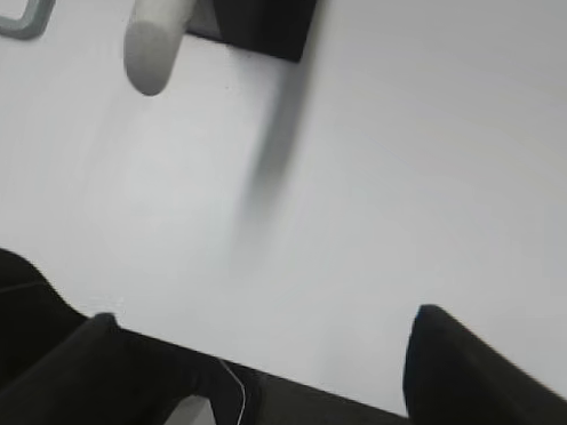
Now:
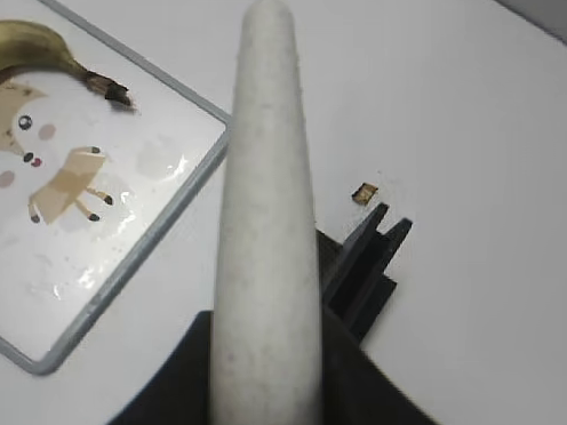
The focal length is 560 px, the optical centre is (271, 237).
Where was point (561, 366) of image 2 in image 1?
out of view
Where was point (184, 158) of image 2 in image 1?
out of view
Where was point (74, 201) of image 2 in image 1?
out of view
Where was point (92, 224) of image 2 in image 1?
out of view
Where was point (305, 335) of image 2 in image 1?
moved
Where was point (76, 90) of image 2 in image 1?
out of view
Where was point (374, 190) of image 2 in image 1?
out of view
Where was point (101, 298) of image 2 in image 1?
out of view
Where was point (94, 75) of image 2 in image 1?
out of view
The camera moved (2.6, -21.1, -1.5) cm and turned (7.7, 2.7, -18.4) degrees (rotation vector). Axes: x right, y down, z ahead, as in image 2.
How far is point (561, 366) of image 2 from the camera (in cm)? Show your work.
Same point in image 1: out of view, so can't triangulate
Estimated depth: about 40.0 cm
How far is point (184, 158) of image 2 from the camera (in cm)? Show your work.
Same point in image 1: out of view, so can't triangulate
Estimated depth: about 40.4 cm
